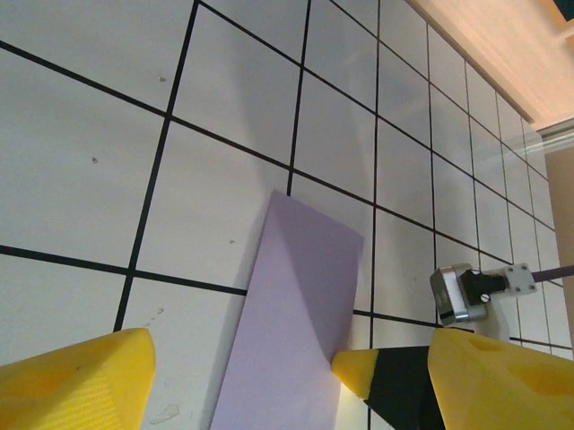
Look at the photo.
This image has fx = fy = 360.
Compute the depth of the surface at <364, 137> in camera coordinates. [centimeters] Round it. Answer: around 34 centimeters
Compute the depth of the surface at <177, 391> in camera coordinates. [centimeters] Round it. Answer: around 20 centimeters
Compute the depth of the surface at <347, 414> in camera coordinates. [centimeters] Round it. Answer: around 26 centimeters
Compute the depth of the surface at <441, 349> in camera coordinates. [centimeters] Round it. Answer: around 9 centimeters
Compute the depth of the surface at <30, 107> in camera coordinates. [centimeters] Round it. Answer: around 18 centimeters
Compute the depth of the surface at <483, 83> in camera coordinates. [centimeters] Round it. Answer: around 57 centimeters
